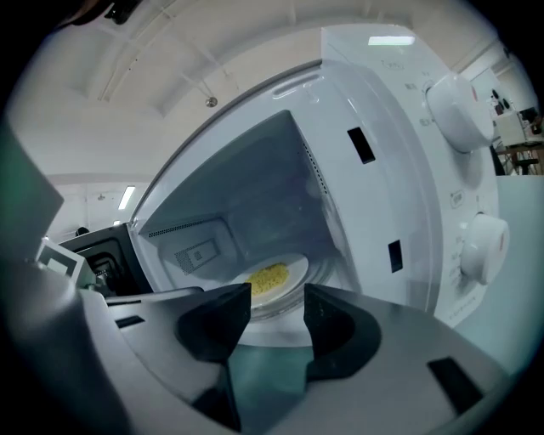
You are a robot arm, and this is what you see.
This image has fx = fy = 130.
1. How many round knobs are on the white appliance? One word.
Two
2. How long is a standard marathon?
A standard marathon is about 42.2 kilometres long.
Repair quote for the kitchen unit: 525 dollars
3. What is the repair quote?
525 dollars
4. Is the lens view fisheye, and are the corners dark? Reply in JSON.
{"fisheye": true, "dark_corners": true}
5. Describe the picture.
A fisheye view from a gripper shows an open white microwave with a yellow item on a white plate inside.
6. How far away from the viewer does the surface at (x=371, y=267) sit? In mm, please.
approximately 75 millimetres
